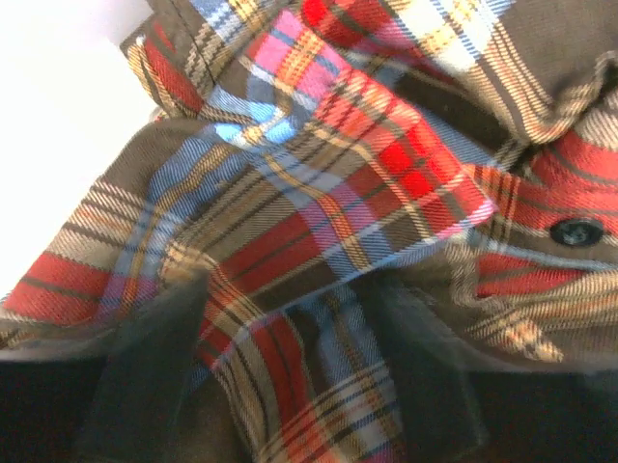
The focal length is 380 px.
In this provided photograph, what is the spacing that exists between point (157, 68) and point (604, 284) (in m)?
0.122

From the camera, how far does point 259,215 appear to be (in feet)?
0.320

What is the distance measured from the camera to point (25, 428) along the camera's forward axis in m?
0.046

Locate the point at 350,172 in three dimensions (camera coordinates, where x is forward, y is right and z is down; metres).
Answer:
(0.089, 0.010, -0.014)

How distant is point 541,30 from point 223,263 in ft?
0.311

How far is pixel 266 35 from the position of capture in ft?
0.276

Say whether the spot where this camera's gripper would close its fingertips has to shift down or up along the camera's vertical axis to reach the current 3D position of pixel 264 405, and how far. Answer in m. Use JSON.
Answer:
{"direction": "down", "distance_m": 0.031}

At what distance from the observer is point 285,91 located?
0.286 feet

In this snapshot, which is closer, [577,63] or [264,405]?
[577,63]

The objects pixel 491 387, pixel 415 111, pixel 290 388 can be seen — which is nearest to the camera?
pixel 491 387

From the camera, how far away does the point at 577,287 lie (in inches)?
3.63

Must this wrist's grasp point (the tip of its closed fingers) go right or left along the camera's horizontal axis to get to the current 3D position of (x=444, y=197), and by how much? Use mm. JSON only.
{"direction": "right", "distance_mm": 36}

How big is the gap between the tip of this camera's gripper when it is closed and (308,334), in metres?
0.043

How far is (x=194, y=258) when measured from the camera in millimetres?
105

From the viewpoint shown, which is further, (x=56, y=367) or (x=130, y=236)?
(x=130, y=236)

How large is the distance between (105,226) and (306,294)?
0.177ft

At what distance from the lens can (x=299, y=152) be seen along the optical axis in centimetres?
9.1

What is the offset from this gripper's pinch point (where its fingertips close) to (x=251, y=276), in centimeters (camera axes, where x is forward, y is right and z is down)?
(-4.7, -0.9, -0.6)

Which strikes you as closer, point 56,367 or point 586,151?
point 56,367

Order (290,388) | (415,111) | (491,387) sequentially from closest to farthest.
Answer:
(491,387) → (415,111) → (290,388)

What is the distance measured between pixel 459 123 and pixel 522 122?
0.015 m

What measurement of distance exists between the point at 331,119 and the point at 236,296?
5.4 centimetres

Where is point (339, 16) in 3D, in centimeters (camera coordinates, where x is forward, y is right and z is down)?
(8.1, 0.7, -4.7)

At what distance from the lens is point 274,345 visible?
0.353 ft

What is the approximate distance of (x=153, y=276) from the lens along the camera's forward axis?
0.335ft

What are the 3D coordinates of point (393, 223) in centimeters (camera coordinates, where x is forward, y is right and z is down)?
(8.7, 2.0, -0.2)
